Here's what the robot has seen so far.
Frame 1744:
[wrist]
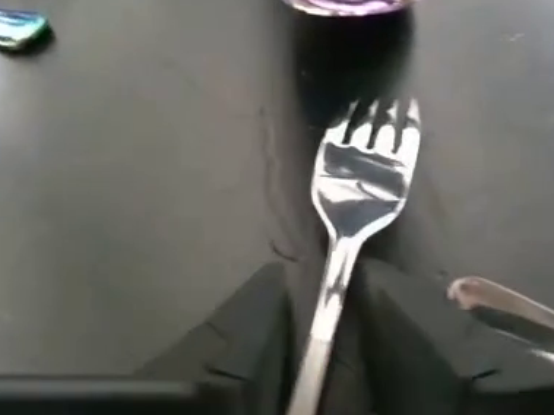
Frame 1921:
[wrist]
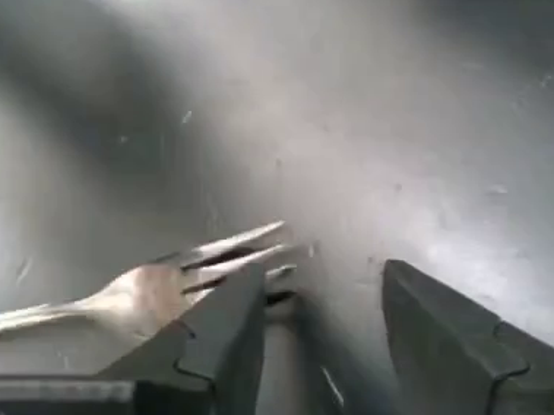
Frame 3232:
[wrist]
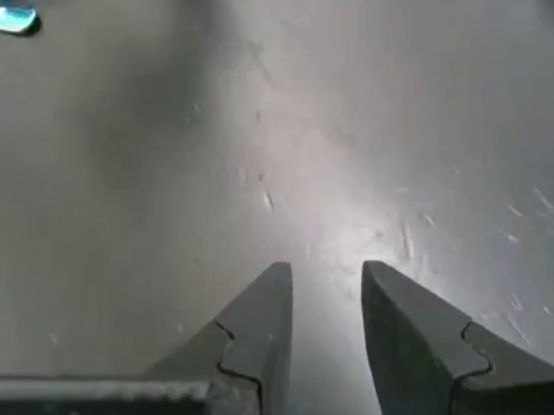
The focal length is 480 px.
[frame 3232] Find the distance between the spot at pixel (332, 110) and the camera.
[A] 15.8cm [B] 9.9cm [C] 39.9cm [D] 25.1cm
[D]
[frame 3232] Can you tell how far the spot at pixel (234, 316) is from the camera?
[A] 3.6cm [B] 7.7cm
[B]
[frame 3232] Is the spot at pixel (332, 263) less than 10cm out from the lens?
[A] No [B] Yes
[A]
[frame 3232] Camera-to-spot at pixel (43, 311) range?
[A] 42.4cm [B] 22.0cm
[B]
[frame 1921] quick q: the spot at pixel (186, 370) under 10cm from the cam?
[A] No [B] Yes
[B]
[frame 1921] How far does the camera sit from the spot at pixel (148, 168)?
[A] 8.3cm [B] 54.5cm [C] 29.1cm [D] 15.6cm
[D]
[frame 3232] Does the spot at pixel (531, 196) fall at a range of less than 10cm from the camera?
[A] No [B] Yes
[A]
